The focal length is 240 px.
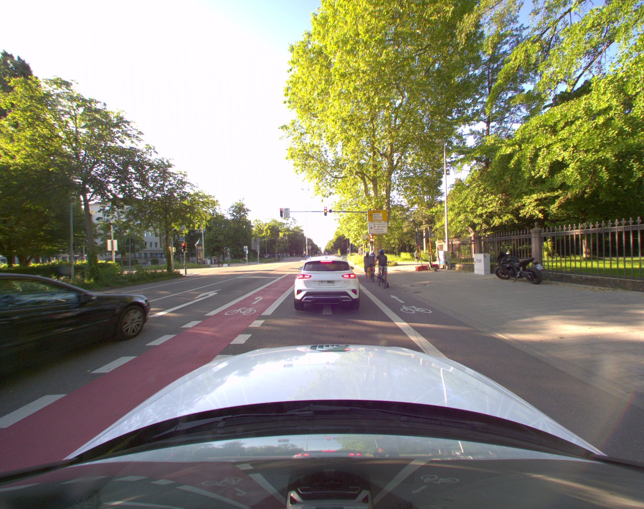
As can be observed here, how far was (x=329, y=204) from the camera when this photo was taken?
35.1 meters

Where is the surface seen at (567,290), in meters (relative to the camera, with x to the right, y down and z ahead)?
(7.15, 1.11, 7.17)

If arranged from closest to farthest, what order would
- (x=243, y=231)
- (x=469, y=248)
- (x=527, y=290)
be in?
(x=527, y=290), (x=469, y=248), (x=243, y=231)

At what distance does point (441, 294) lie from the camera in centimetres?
854

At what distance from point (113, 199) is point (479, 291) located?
18.5 meters

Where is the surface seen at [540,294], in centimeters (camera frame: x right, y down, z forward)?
(630, 120, 710)

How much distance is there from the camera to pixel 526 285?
330 inches

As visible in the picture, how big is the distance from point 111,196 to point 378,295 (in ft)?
51.7

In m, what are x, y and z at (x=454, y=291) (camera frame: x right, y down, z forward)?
(4.66, 1.37, 8.78)

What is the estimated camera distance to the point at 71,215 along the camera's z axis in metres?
17.9

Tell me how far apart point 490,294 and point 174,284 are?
1564 centimetres

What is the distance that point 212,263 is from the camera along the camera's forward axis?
179 ft

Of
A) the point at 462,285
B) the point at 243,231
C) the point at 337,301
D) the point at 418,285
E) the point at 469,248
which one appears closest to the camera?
the point at 337,301

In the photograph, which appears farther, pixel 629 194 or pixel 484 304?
pixel 629 194

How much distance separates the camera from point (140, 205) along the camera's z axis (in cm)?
1782

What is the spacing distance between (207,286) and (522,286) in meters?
13.3

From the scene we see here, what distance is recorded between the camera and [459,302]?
23.3ft

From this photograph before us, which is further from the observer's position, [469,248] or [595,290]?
[469,248]

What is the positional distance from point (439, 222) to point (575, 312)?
14.0 meters

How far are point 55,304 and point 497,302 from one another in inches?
362

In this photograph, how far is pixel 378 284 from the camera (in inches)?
474

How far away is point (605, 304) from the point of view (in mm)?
5610

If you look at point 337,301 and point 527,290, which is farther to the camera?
point 527,290
